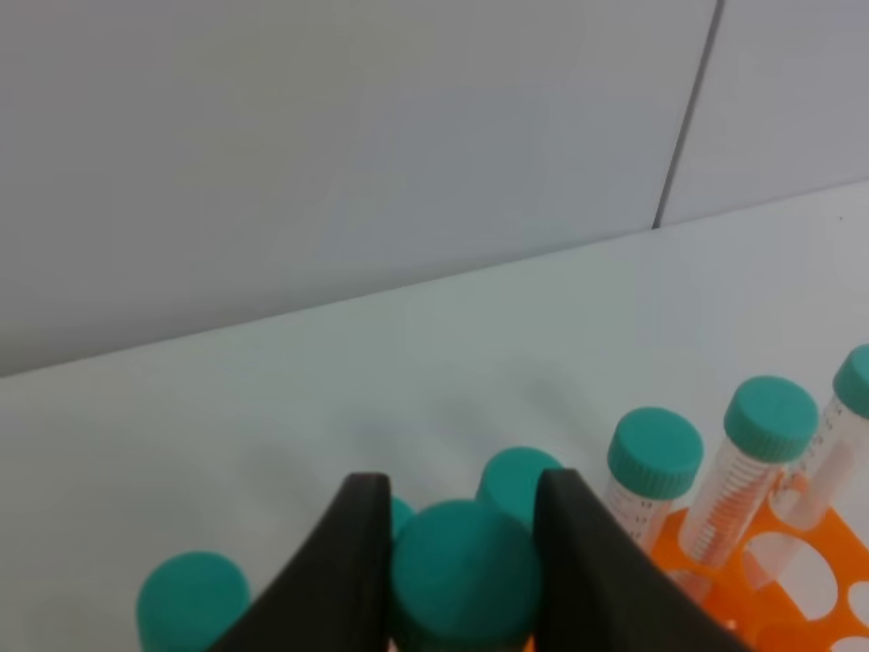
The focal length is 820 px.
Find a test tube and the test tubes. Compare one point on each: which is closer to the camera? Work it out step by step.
Test tube: pixel (466, 580), depth ≈ 10.2 cm
Test tubes: pixel (740, 477), depth ≈ 21.1 cm
Depths: 10.2 < 21.1
Closer to the camera: test tube
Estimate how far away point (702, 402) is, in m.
0.37
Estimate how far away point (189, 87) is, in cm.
29.8
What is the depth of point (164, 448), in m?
0.32
